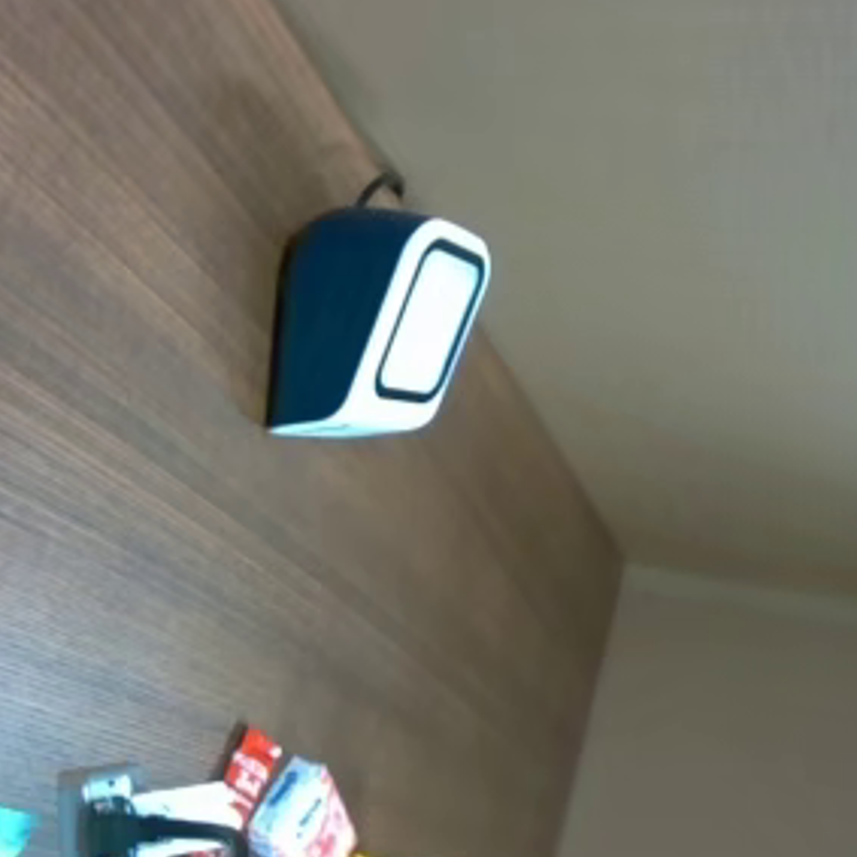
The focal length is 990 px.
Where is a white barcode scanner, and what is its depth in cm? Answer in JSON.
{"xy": [383, 277], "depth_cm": 46.4}
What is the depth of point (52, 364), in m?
0.39
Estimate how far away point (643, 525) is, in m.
1.03
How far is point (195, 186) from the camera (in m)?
0.45
